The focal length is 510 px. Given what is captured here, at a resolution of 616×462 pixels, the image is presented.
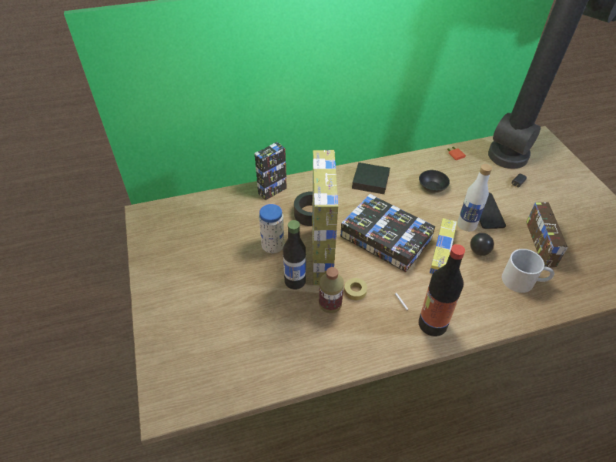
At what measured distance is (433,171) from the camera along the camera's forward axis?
1699 mm

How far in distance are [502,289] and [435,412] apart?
818mm

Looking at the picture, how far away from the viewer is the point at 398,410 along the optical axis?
6.610ft

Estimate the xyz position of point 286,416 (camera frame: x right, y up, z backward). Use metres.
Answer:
(-0.086, -0.730, -1.994)

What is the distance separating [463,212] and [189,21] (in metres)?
0.980

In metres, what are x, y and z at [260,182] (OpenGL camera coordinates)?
(-0.150, 0.152, -1.608)

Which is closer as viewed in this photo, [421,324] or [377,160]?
[421,324]

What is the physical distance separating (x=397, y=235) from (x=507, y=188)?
0.490 meters

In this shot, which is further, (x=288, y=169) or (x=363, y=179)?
(x=288, y=169)

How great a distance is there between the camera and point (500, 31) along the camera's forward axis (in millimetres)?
1798

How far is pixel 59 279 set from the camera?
8.013ft

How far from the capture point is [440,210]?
5.303ft

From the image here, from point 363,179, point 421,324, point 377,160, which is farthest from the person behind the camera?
point 377,160

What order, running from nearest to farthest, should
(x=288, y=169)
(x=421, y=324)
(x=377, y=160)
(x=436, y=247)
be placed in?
(x=421, y=324)
(x=436, y=247)
(x=377, y=160)
(x=288, y=169)

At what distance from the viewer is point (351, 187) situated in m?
1.688

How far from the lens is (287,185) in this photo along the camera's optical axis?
169.2 cm

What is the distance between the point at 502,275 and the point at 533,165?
543mm

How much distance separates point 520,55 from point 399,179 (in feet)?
2.330

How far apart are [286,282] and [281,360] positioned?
0.756ft

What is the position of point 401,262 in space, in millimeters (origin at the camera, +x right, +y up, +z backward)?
(264, -90, -1433)

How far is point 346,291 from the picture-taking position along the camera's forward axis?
1379mm

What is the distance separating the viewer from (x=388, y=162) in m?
1.774

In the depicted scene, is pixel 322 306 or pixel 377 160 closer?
pixel 322 306
